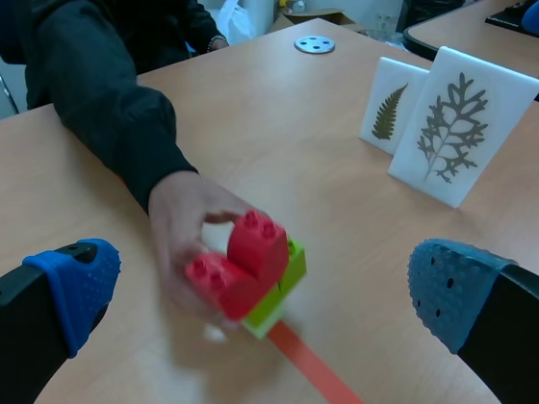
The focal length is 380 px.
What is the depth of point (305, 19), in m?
1.84
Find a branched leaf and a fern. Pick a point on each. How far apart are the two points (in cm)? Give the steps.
Branched leaf: at (454, 128), depth ~ 37.3 cm
Fern: at (390, 112), depth ~ 45.3 cm
Offset in the image plane ~ 5.3 cm
Depth offset = 45.3 - 37.3 = 8.0 cm
Distance = sqrt(offset in the image plane**2 + depth offset**2) = sqrt(5.3**2 + 8.0**2) = 9.6 cm
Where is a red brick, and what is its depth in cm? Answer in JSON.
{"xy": [244, 263], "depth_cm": 23.6}
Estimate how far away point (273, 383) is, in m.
0.29
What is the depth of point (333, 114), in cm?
52.2
